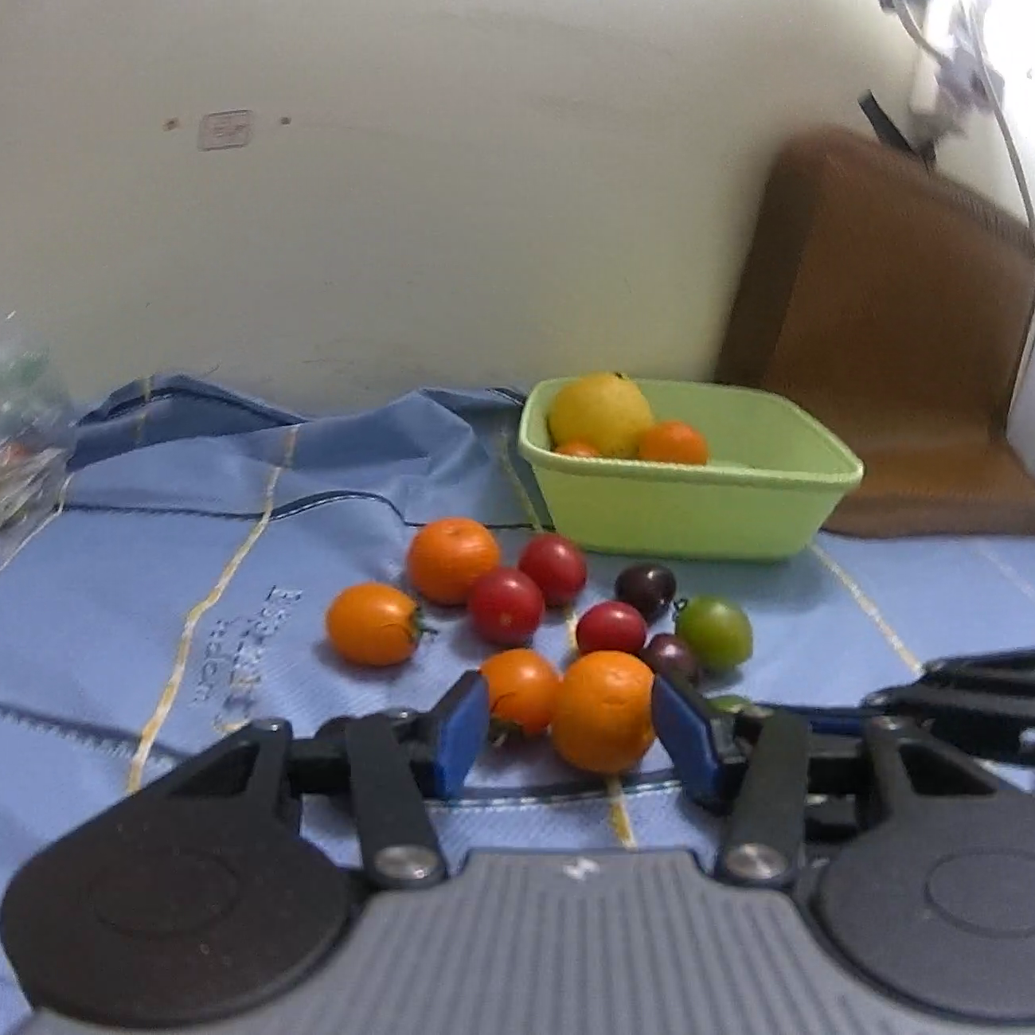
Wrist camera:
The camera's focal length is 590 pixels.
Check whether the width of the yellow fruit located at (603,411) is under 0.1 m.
yep
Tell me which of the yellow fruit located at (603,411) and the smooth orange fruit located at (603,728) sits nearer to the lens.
the smooth orange fruit
